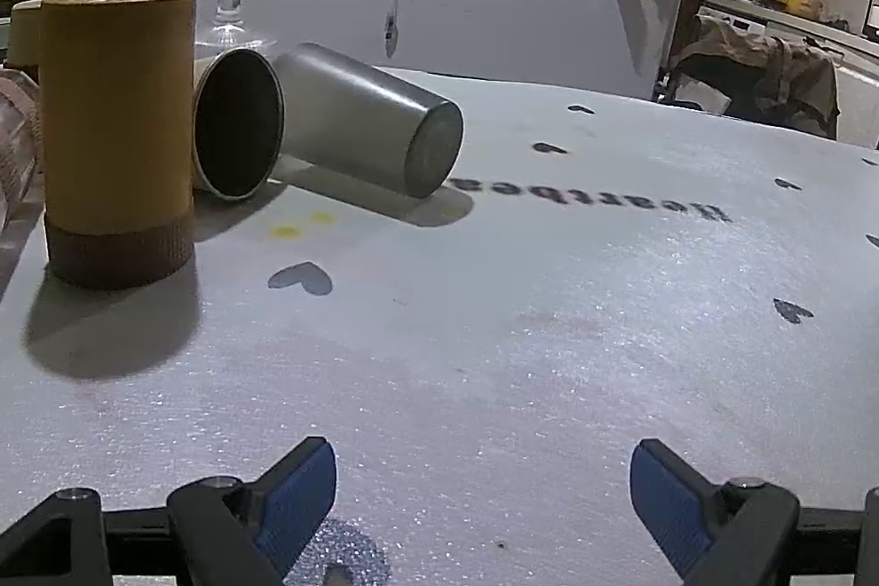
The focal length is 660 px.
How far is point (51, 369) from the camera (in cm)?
20.4
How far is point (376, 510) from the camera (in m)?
0.183
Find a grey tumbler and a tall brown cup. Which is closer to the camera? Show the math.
Grey tumbler: at (353, 119), depth ~ 36.3 cm
Tall brown cup: at (117, 51), depth ~ 21.2 cm
Depths: 21.2 < 36.3
Closer to the camera: tall brown cup
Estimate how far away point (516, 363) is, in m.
0.258
